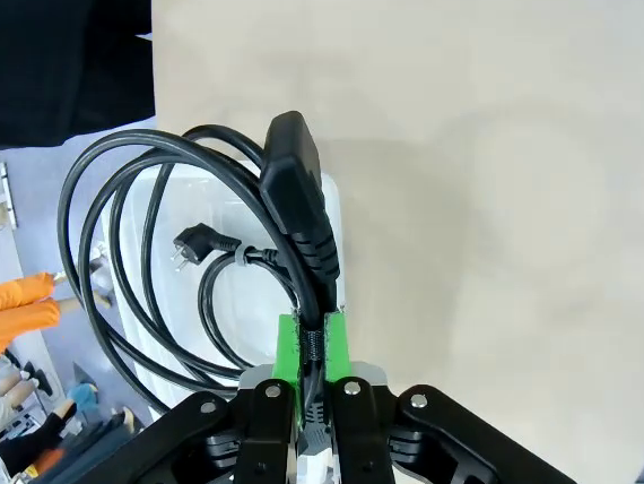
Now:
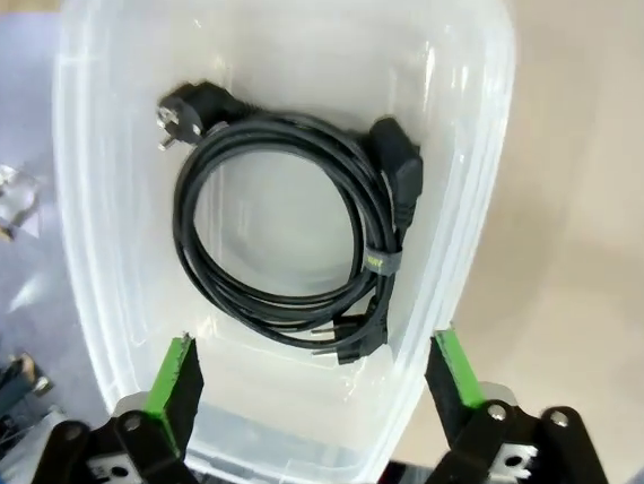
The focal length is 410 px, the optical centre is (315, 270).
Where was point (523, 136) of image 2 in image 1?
[408, 236]
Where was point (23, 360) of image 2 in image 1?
[124, 413]
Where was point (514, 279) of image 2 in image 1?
[429, 341]
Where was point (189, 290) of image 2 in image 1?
[216, 354]
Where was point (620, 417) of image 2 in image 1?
[572, 455]
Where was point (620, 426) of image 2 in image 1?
[575, 463]
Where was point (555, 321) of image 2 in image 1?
[473, 372]
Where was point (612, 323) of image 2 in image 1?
[530, 372]
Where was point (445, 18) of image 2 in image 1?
[335, 161]
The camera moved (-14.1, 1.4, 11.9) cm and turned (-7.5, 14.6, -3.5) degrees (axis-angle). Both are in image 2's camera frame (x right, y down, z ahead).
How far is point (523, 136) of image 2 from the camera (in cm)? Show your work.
In image 1: (408, 236)
Lens distortion: too large to triangulate
Depth by eye ≈ 23.3 cm
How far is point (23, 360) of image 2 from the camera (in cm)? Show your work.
In image 1: (124, 413)
Lens distortion: too large to triangulate
Depth by eye ≈ 213.7 cm
